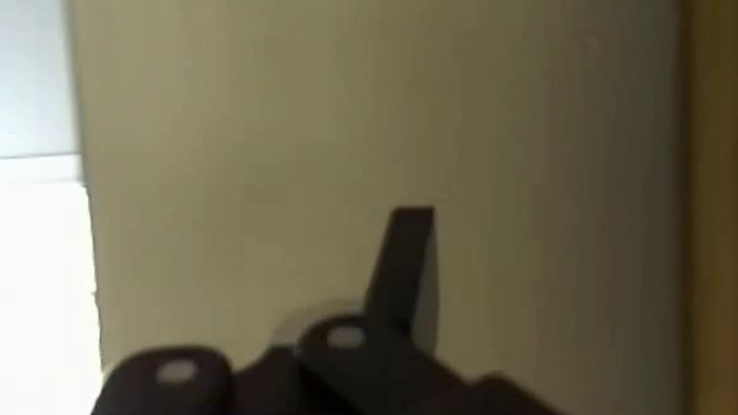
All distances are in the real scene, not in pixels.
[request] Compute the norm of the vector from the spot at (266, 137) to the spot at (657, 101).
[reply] 3.5 in
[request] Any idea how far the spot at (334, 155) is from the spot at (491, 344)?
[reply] 2.1 in
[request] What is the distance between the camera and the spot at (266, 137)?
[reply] 8.2 in
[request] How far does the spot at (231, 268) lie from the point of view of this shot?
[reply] 8.2 in
